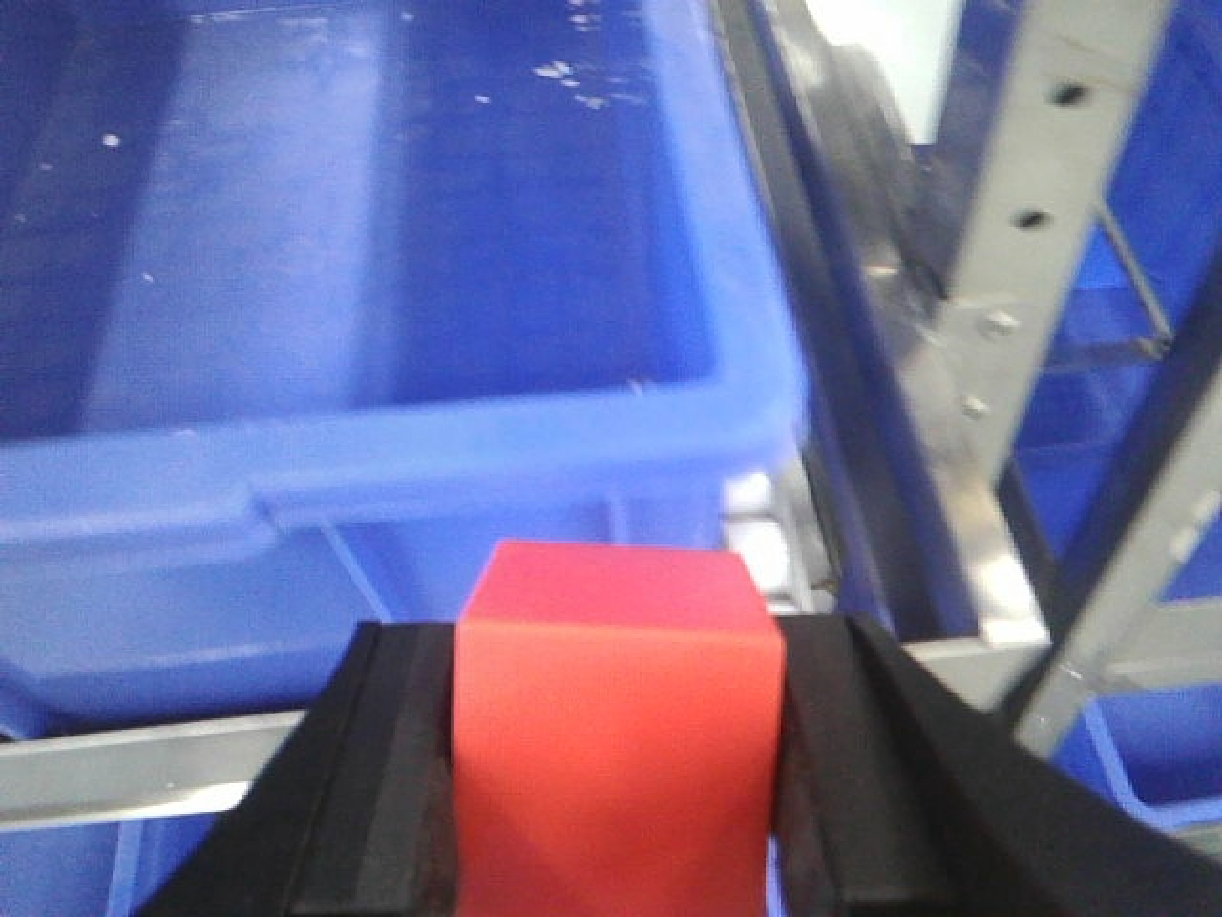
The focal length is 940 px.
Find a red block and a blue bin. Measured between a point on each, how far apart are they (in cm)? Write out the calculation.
Red block: pixel (621, 669), depth ≈ 9.4 cm
Blue bin: pixel (384, 287), depth ≈ 45.2 cm
Difference in the image plane ≈ 14.3 cm
Depth difference = 45.2 − 9.4 = 35.8 cm
Distance = √(difference in the image plane² + depth difference²) = √(14.3² + 35.8²) = 38.6 cm
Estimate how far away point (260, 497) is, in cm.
19.6
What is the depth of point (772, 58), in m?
0.55
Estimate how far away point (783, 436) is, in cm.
20.3
